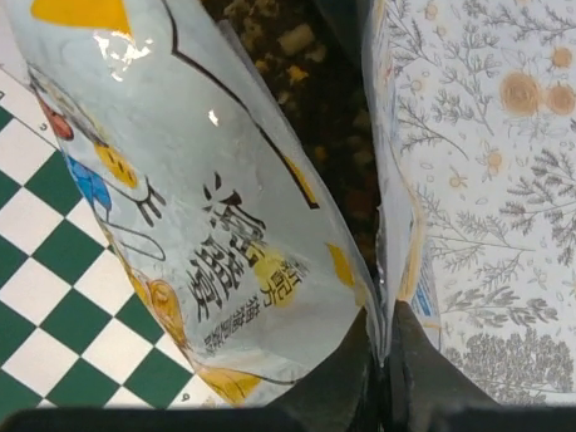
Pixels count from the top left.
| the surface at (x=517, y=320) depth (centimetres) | 45 |
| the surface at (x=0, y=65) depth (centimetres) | 45 |
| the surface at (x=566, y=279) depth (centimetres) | 45 |
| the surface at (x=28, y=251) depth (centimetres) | 44 |
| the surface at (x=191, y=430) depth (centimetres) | 3 |
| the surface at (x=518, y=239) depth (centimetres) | 45 |
